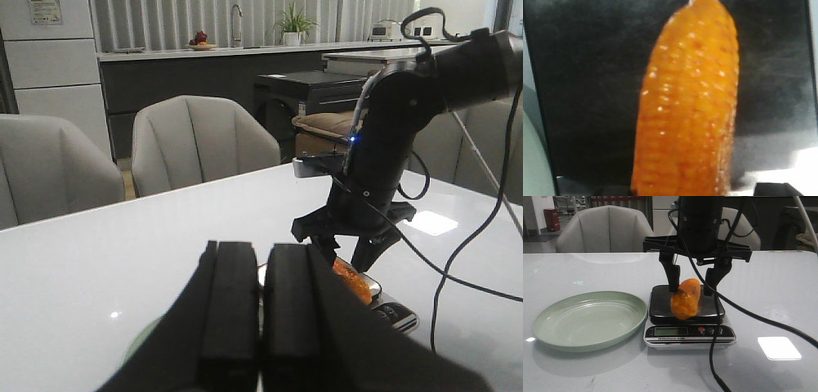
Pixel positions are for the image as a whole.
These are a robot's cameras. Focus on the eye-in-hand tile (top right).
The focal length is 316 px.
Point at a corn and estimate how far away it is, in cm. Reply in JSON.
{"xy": [687, 137], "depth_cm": 10.6}
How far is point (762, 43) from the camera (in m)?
0.15
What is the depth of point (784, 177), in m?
0.15
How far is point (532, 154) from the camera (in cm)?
19.4
